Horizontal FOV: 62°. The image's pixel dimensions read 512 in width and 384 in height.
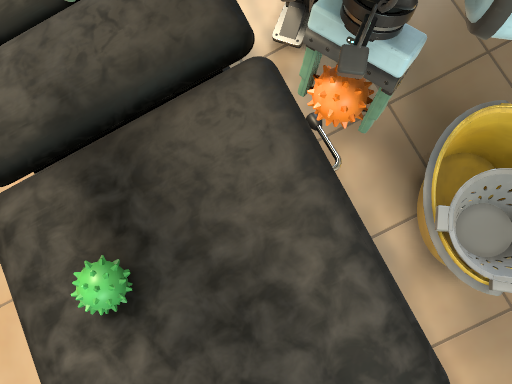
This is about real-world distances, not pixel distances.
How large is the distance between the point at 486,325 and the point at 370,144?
0.541 m

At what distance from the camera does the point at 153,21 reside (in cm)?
68.3

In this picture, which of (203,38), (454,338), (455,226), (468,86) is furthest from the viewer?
(468,86)

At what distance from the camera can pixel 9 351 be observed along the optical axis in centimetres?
124.2

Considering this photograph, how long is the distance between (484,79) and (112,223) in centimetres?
104.5

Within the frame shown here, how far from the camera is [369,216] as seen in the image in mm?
1146

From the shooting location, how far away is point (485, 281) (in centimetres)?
82.9

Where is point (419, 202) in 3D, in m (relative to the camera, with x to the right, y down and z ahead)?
(0.417, 0.027, 1.090)

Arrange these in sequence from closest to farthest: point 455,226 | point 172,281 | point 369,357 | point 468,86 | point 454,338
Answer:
point 369,357 → point 172,281 → point 455,226 → point 454,338 → point 468,86

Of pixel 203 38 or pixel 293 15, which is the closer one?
pixel 203 38

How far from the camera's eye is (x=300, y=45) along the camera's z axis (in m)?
1.240

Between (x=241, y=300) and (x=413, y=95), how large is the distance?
0.856 meters

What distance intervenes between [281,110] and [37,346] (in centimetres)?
50.3

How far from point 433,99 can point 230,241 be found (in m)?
0.836

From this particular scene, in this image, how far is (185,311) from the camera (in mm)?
597

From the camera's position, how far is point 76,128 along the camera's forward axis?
0.707 m

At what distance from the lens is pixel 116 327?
60.9cm

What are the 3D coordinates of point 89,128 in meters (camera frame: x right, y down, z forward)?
(-0.279, -0.106, 0.716)

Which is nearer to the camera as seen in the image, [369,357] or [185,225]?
[369,357]

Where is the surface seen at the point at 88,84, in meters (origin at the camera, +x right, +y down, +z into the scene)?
(-0.270, -0.173, 0.688)

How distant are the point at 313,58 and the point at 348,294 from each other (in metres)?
0.305

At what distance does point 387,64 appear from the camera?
1.376ft

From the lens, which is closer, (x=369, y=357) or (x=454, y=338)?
(x=369, y=357)
